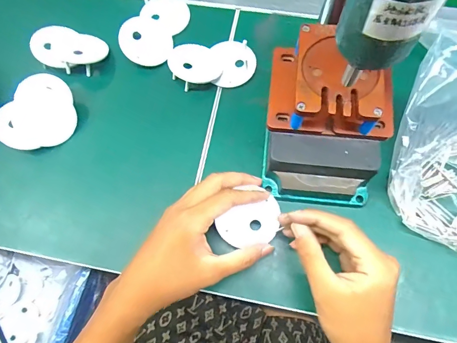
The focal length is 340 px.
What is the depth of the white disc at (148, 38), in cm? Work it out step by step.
Edges: (118, 41), (173, 41)
True span: about 6.7 cm
Apparent span = 173 - 118 = 55 px
Distance from the camera = focal length * true span / apparent span = 340 * 6.7 / 55 = 41.4 cm
